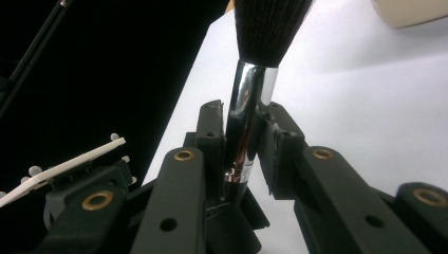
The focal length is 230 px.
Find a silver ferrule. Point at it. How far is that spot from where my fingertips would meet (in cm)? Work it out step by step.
Where the fingertips would meet: pixel (241, 140), depth ~ 11.2 cm
Silver ferrule: pixel (256, 77), depth ~ 8.6 cm
Forward = object depth - fingertip depth = 8.6 - 11.2 = -2.6 cm
Right of the fingertips ~ 0.3 cm
Down from the fingertips ~ -2.5 cm
Total distance = sqrt(forward**2 + right**2 + down**2) = sqrt((-2.6)**2 + 0.3**2 + (-2.5)**2) = 3.6 cm
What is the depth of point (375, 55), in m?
0.193
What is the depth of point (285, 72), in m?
0.275
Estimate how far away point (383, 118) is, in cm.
16.8
